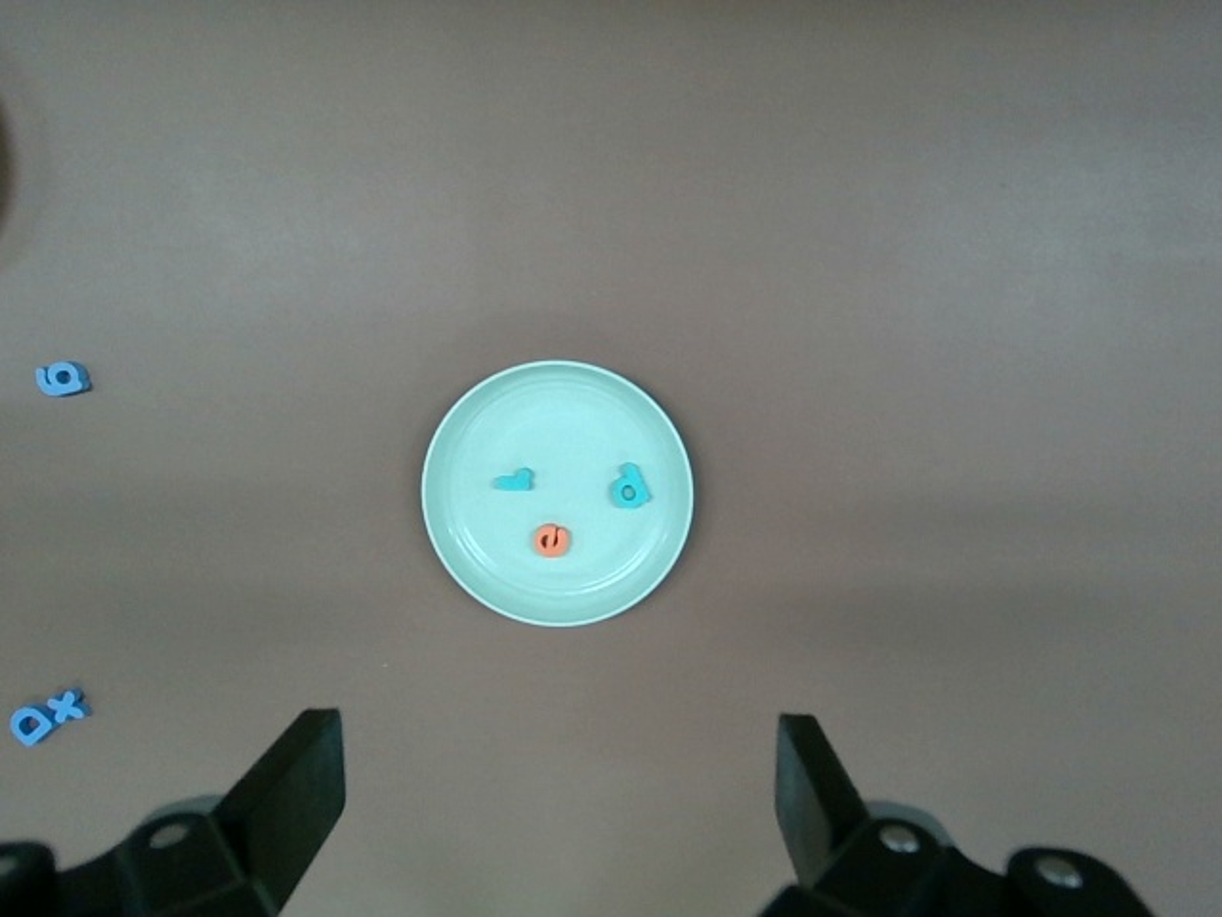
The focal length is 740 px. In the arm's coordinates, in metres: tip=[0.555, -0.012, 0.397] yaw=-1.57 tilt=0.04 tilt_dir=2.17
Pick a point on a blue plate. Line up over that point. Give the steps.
Blue plate: pixel (558, 497)
Where the gripper would land: (613, 468)
Error right in the picture ~ -0.042 m
Error up in the picture ~ -0.022 m
Picture right, in the arm's axes = (cos(yaw), sin(yaw)) = (cos(-1.57), sin(-1.57)) = (0.001, -1.000)
Picture up, in the arm's axes = (-sin(yaw), cos(yaw)) = (1.000, 0.001)
Move = error right * picture right + error up * picture up = -0.042 * (0.001, -1.000) + (-0.022) * (1.000, 0.001) = (-0.022, 0.042) m
New position = tip + move = (0.555, -0.012) + (-0.022, 0.042) = (0.533, 0.030) m
Distance to move = sqrt((-0.022)**2 + 0.042**2) = 0.047 m
Lined up already (within 0.02 m)? 0.047 >= 0.02, so no
